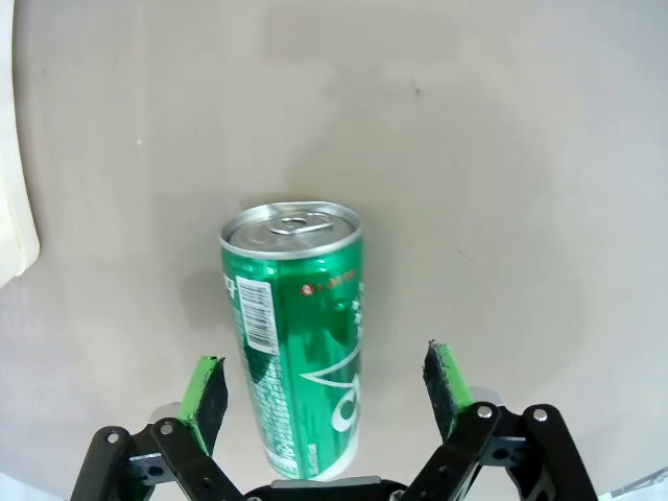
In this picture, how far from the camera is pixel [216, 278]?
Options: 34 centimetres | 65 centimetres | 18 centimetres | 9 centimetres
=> 18 centimetres
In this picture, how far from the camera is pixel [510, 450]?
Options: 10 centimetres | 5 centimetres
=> 10 centimetres
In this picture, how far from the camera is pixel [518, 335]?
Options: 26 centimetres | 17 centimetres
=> 17 centimetres
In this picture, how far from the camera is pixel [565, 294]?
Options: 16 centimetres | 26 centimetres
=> 16 centimetres
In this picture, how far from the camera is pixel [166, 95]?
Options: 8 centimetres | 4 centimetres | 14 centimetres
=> 14 centimetres
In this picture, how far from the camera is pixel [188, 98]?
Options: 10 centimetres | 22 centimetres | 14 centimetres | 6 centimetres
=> 14 centimetres
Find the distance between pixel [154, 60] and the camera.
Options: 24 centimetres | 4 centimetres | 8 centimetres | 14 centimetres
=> 14 centimetres
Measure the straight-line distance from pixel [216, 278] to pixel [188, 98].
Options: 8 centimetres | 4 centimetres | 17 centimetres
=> 8 centimetres
